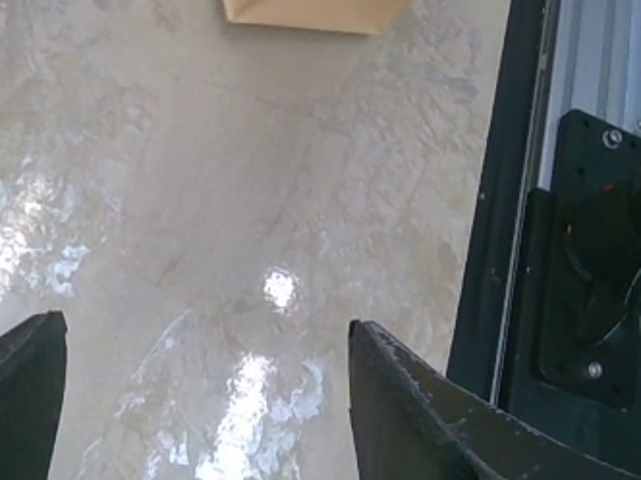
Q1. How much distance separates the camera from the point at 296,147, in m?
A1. roughly 0.464 metres

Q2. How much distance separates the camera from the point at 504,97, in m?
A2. roughly 0.546 metres

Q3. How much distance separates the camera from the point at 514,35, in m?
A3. roughly 0.570 metres

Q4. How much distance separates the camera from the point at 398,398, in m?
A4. roughly 0.106 metres

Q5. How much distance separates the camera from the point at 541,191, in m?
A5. roughly 0.514 metres

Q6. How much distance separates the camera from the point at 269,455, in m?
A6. roughly 0.398 metres

